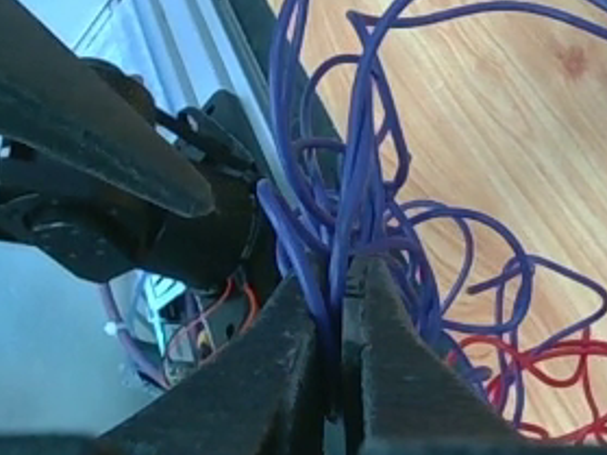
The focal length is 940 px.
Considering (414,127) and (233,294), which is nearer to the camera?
(414,127)

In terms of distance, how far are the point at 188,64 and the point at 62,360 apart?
0.696ft

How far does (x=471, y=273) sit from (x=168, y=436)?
0.327 meters

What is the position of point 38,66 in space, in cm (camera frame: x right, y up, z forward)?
(-5.0, 3.1, 18.1)

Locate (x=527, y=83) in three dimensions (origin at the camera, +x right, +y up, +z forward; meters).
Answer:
(0.099, 0.063, 0.401)

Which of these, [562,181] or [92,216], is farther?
[92,216]

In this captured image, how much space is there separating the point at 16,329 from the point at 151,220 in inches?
11.59

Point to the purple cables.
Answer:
(360, 162)

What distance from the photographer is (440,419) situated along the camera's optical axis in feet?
0.272

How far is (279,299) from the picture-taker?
0.401ft

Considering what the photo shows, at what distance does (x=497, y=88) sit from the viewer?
0.414 metres

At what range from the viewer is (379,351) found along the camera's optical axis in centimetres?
10.1

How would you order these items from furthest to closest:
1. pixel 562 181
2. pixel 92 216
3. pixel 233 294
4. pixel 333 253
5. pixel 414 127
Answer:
pixel 233 294
pixel 414 127
pixel 92 216
pixel 562 181
pixel 333 253

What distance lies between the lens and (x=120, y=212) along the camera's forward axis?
0.427 meters

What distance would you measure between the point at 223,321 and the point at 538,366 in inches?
7.44

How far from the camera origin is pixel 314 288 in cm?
12.4

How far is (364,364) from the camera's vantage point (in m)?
0.097

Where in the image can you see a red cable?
[584, 364]

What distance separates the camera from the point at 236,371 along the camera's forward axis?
0.096m
